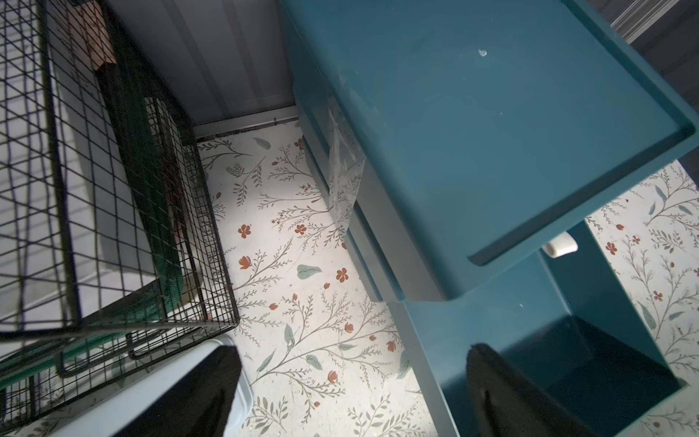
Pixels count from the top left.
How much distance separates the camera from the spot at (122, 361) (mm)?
Maybe 273mm.
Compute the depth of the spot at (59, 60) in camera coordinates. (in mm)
Roughly 145mm.
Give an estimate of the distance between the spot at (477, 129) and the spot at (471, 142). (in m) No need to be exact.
It's about 0.01m.
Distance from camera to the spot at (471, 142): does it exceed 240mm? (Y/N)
N
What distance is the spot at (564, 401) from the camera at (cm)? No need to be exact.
21cm from the camera.
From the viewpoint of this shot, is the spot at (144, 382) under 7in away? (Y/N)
N
